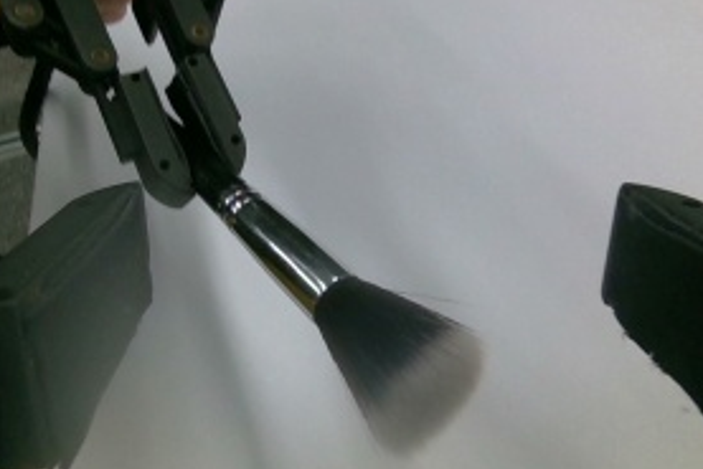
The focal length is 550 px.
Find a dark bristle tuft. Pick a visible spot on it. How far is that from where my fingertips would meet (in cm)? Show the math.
Where the fingertips would meet: at (370, 214), depth ≈ 11.2 cm
Dark bristle tuft: at (407, 356), depth ≈ 9.8 cm
Forward = object depth − fingertip depth = 9.8 − 11.2 = -1.4 cm
Right of the fingertips ≈ 0.5 cm
Down from the fingertips ≈ 2.4 cm
Distance = √(forward² + right² + down²) = √((-1.4)² + 0.5² + 2.4²) = 2.8 cm
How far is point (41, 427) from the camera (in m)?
0.063
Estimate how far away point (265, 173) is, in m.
0.283
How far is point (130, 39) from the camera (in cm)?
38.0
